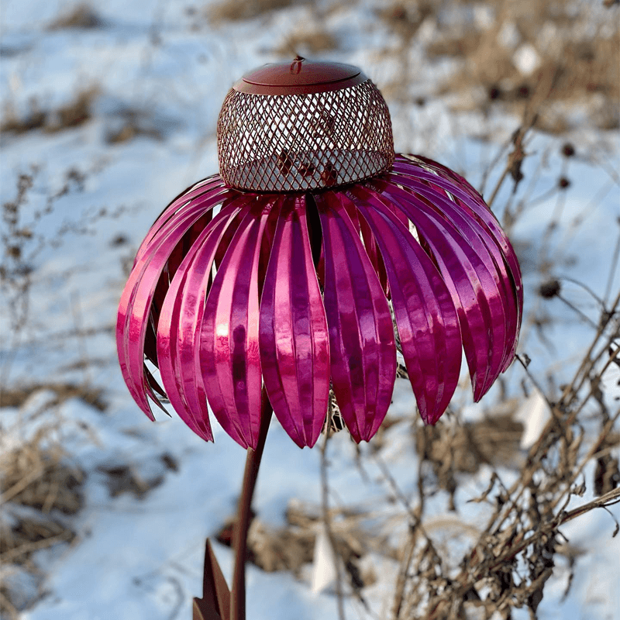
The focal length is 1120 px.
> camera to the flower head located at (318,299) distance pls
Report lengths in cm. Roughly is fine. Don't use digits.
Eighty-five centimetres.
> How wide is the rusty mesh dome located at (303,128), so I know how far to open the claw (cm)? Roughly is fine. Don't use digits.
Fourteen centimetres.
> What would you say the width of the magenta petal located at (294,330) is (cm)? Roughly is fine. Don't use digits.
Five centimetres.
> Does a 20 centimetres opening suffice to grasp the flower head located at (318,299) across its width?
Nope.
